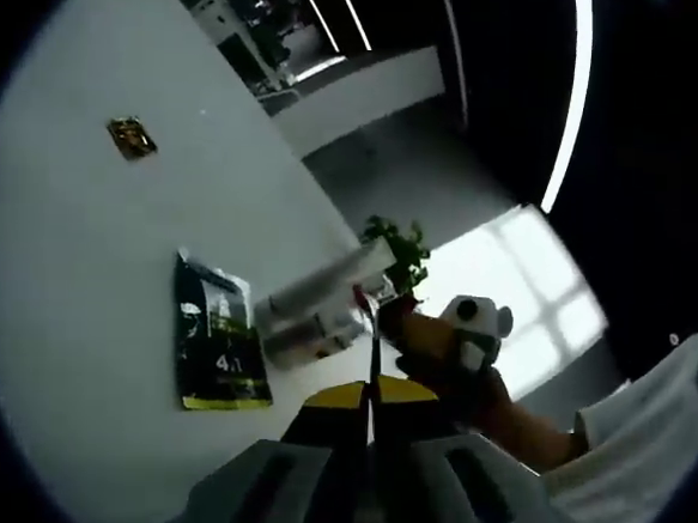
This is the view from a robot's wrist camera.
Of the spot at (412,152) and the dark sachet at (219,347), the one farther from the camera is the spot at (412,152).
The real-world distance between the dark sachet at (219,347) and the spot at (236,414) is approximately 0.2 ft.
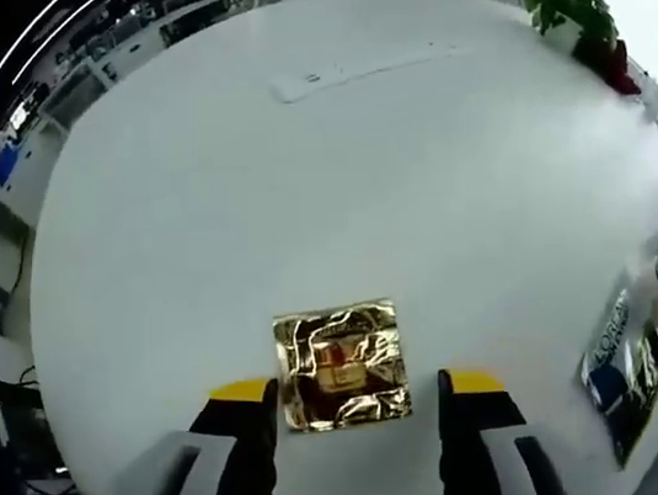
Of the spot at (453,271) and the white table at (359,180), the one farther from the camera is the white table at (359,180).
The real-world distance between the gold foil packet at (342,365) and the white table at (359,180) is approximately 0.4 ft.
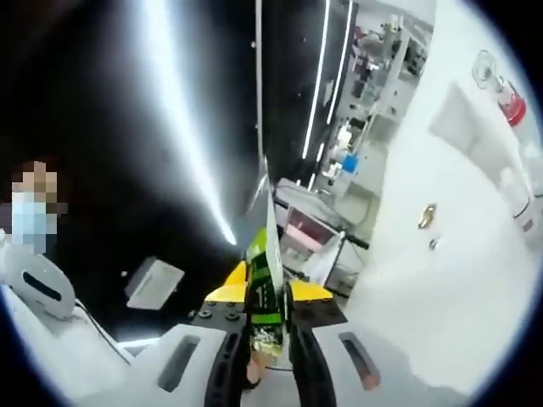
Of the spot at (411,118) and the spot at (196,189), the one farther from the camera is the spot at (196,189).
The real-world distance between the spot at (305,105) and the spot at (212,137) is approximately 9.1 ft.
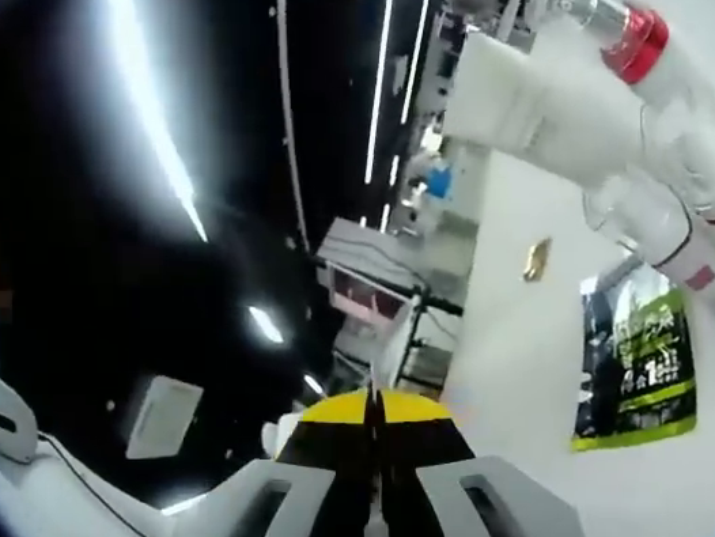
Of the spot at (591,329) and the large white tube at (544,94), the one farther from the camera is the spot at (591,329).
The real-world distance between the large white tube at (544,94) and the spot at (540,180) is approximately 1.4 ft.
